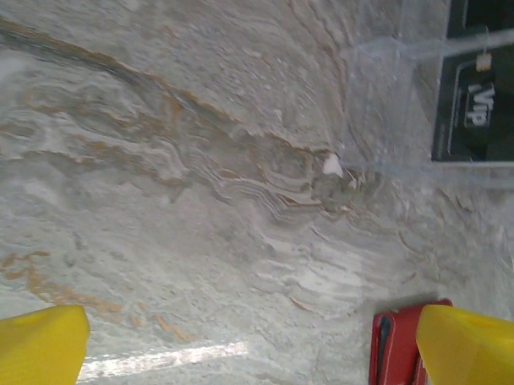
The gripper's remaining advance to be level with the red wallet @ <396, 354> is 137 millimeters.
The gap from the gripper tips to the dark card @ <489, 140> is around 230 millimeters.
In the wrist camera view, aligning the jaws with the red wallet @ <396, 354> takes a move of 129 millimeters right and 179 millimeters down.
